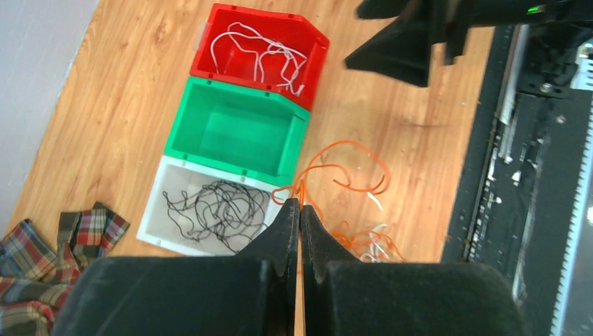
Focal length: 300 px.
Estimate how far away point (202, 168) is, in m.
0.412
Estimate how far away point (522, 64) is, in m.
0.456
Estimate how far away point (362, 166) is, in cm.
46.5
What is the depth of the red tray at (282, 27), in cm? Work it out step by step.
Real size ~ 18.4 cm
Opposite edges: (203, 33), (322, 68)
Size in pixels = sqrt((322 - 203)**2 + (68 - 33)**2) = 124 px
Distance = focal length * real size / size in pixels = 300 * 18.4 / 124 = 44.5 cm
